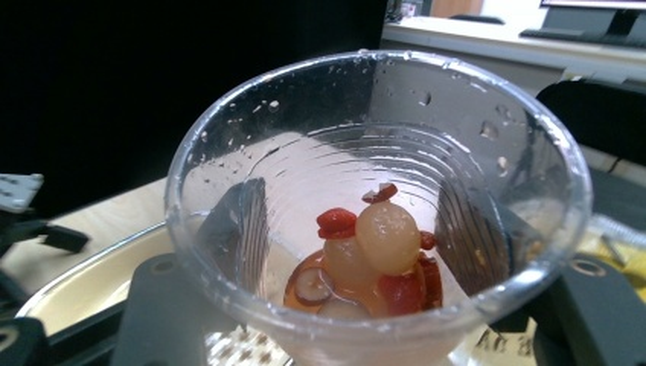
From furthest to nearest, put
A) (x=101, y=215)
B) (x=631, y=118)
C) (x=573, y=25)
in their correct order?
(x=573, y=25) → (x=631, y=118) → (x=101, y=215)

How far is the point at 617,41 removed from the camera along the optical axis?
1.290m

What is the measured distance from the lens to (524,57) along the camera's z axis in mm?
1311

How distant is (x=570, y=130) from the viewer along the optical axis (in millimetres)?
822

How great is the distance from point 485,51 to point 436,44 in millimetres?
226

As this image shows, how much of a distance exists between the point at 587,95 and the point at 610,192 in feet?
1.335

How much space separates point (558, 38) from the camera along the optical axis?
1.391m

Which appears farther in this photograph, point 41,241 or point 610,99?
point 610,99

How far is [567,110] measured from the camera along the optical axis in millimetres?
796

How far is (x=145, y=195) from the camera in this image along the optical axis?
49.5 cm

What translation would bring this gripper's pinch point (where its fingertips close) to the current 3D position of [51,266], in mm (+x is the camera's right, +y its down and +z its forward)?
(-316, 88, 260)

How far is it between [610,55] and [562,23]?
51.0cm

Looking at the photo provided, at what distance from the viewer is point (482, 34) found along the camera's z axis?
4.822 feet

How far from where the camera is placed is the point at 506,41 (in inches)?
53.06

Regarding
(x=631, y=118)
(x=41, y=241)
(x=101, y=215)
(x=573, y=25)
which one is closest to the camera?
(x=41, y=241)

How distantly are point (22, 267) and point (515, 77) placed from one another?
1597mm

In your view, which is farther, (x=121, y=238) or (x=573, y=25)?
(x=573, y=25)

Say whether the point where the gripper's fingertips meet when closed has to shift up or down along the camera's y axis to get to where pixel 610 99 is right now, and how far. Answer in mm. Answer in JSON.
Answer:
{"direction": "up", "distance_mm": 185}

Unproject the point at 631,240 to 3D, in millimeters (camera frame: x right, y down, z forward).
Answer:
(199, 37, 212)

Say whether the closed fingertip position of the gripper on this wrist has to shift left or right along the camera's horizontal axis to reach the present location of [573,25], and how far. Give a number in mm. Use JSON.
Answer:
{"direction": "right", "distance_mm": 1148}

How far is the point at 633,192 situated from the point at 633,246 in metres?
1.048

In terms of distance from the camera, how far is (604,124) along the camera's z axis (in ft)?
2.463

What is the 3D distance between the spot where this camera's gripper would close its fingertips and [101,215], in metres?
0.474

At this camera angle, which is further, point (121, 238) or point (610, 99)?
point (610, 99)

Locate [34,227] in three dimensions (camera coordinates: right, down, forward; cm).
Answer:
(-30.5, 4.8, 34.8)

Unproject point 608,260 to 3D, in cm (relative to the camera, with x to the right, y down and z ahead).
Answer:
(18.4, 5.0, 21.1)

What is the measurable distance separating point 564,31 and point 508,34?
253 millimetres
